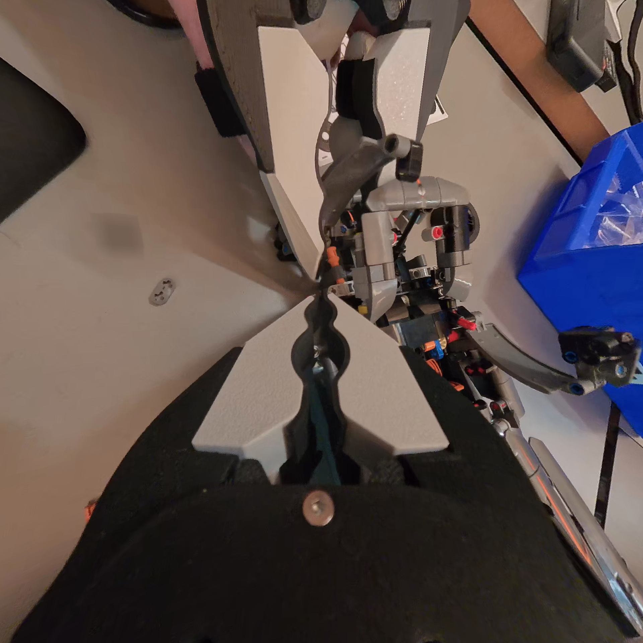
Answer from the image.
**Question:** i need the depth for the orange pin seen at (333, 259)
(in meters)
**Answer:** Approx. 0.152 m

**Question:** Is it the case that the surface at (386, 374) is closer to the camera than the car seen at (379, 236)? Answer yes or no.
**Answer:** Yes

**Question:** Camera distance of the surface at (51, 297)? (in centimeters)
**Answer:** Approx. 13.1 cm

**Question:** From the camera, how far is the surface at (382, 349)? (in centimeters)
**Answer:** Approx. 9.4 cm

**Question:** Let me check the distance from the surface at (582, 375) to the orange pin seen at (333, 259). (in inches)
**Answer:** Approx. 5.3 in

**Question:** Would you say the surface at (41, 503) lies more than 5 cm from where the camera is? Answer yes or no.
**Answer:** Yes

